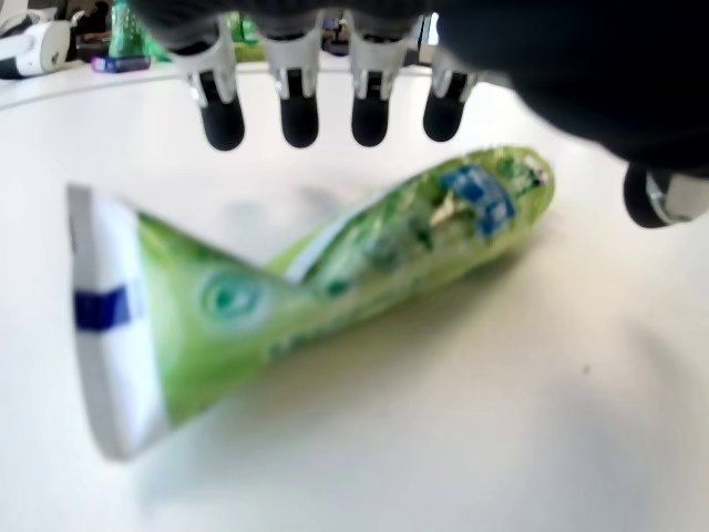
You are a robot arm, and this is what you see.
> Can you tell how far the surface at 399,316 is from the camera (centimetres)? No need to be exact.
That's 13 centimetres.
